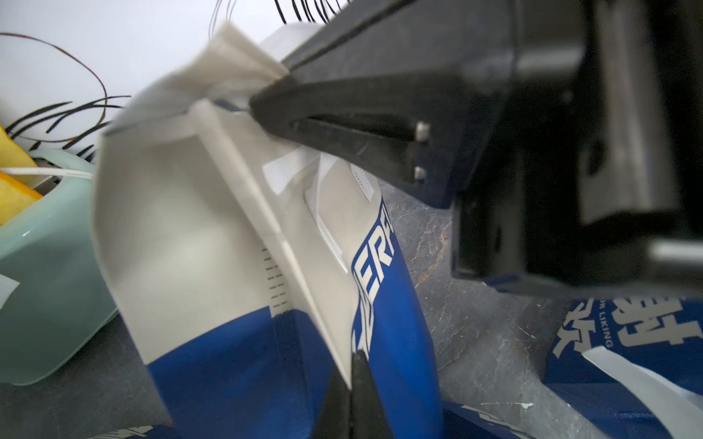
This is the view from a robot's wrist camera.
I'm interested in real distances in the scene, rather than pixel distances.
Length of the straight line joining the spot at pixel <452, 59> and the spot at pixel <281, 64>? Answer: around 2 inches
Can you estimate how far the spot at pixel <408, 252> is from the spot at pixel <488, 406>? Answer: around 8 inches
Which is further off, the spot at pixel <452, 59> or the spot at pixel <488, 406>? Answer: the spot at pixel <488, 406>
